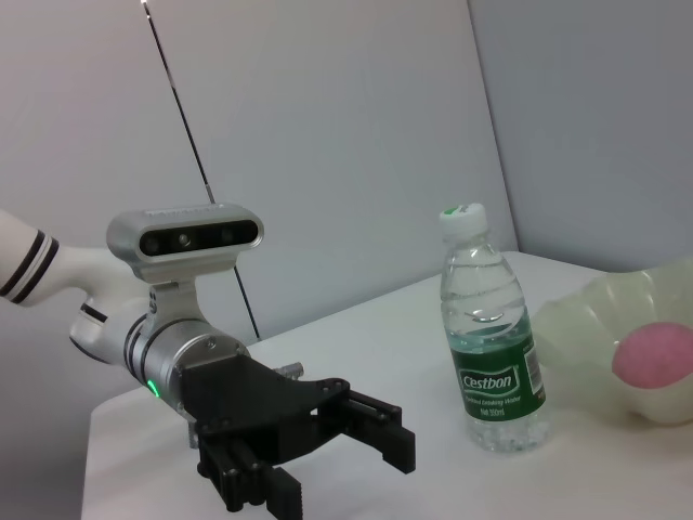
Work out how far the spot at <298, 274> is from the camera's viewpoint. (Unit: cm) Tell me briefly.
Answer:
The distance between the lens and the spot at <298, 274> is 89.4 cm.
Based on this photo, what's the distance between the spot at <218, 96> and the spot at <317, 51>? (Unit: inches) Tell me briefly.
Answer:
Taking depth into account, the spot at <218, 96> and the spot at <317, 51> are 5.6 in apart.
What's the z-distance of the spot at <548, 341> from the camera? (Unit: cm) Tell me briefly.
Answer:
Seen from the camera, the spot at <548, 341> lies at a depth of 51.5 cm.
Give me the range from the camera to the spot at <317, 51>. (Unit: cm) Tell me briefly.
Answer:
The z-distance from the camera to the spot at <317, 51> is 84.7 cm.
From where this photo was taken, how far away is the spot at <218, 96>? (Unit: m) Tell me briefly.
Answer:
Looking through the camera, the spot at <218, 96> is about 0.815 m away.
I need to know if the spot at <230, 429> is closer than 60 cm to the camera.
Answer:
Yes.
